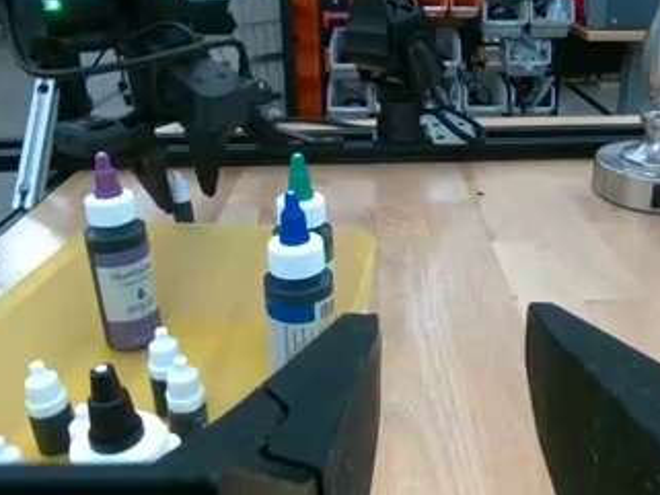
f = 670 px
hmm, the blue-tipped bottle near (297, 282)... left of my hand or right? Answer: Left for the blue-tipped bottle near (297, 282).
Estimate the distance from the camera to the blue-tipped bottle near (297, 282). [cm] No need to be exact. Answer: Roughly 31 cm.
teleop check: sideways distance from claw to the purple-tipped bottle near (114, 233)? [cm] No need to be exact. Answer: 17 cm to the left.
If the hand keeps moving straight where it points, how far until the fingertips are level with the purple-tipped bottle near (114, 233)? [cm] No need to be exact. Answer: 25 cm from the fingertips.
